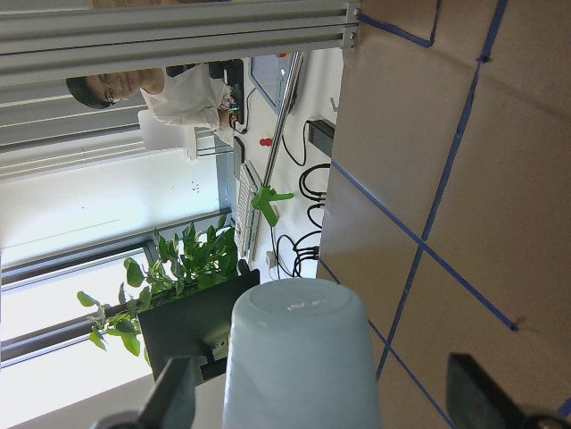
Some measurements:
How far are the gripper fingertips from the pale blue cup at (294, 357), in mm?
16 millimetres
